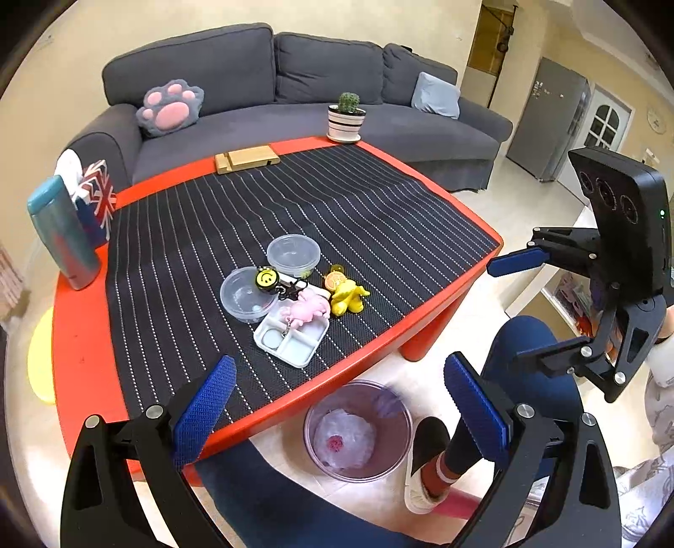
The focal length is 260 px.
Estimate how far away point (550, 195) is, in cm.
217.1
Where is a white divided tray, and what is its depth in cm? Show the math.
Position in the image: (295, 349)
Edges: (264, 317), (317, 346)
Size in pixels = sqrt((317 - 264)**2 + (346 - 317)**2) = 60 px
Actual size ~ 5.8 cm
Depth = focal length * actual size / size in pixels = 260 * 5.8 / 60 = 25.1 cm
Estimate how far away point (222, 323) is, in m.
0.244
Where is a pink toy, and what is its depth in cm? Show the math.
Position in the image: (310, 305)
Edges: (280, 315), (326, 299)
Size in pixels = sqrt((326 - 280)**2 + (315 - 299)**2) = 49 px
Actual size ~ 4.5 cm
Depth = focal length * actual size / size in pixels = 260 * 4.5 / 49 = 23.9 cm
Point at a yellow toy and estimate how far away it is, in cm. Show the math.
Position in the image: (347, 295)
Edges: (341, 315), (356, 284)
Size in pixels = sqrt((356 - 341)**2 + (315 - 284)**2) = 34 px
Actual size ~ 3.3 cm
Depth = focal length * actual size / size in pixels = 260 * 3.3 / 34 = 25.2 cm
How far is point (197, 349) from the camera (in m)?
0.221
